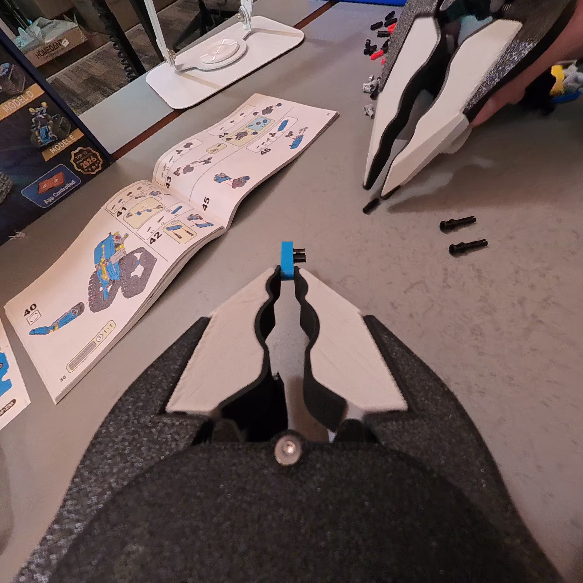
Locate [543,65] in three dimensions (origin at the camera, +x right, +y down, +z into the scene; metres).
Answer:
(0.150, -0.135, 0.146)

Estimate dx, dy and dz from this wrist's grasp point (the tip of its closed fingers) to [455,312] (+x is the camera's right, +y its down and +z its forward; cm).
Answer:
(10.6, 2.8, 0.5)

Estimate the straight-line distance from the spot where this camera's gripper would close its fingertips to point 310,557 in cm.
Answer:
12.7

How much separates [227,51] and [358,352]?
484 millimetres

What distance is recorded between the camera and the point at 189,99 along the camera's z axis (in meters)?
0.339

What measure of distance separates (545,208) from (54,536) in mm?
282

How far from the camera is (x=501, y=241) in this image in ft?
0.566

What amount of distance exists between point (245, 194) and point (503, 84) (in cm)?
18.2

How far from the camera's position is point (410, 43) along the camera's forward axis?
0.161 metres

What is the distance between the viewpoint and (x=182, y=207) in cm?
23.5

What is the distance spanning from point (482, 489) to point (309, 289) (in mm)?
81

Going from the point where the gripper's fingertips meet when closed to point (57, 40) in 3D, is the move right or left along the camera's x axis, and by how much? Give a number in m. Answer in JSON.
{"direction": "left", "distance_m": 2.219}

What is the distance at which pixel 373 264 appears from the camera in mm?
183

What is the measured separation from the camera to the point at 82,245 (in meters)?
0.240

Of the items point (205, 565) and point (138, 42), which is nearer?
point (205, 565)

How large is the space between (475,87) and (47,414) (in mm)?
353

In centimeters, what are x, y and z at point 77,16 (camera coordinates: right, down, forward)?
(-217.0, -279.2, 248.4)

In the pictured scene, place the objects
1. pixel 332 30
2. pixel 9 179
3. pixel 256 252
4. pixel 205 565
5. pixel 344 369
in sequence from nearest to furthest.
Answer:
pixel 205 565, pixel 344 369, pixel 256 252, pixel 9 179, pixel 332 30

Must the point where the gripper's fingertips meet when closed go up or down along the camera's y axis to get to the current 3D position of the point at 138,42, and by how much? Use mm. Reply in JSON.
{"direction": "up", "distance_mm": 2342}

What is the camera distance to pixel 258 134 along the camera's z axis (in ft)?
0.898

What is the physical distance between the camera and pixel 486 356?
5.68 inches

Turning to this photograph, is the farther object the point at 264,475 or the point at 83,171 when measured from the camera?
the point at 83,171

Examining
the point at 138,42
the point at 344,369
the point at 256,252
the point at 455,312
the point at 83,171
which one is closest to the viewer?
the point at 344,369

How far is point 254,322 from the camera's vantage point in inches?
3.60

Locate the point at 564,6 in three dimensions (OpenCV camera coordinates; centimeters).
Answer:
(12.7, -13.2, 11.3)

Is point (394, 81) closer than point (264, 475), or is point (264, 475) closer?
point (264, 475)

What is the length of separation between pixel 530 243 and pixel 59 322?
37.1 cm
